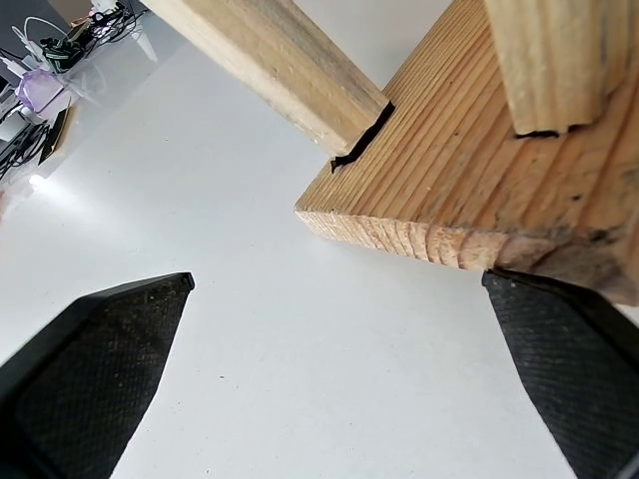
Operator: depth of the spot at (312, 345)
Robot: approx. 6.0 inches
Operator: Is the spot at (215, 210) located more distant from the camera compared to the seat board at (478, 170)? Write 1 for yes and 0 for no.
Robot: 1
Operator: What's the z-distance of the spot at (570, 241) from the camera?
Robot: approx. 2.8 inches
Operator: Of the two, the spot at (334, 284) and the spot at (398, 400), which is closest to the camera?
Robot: the spot at (398, 400)
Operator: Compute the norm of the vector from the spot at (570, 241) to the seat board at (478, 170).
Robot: approx. 1.4 inches
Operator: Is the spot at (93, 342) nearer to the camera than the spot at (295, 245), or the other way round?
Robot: the spot at (93, 342)
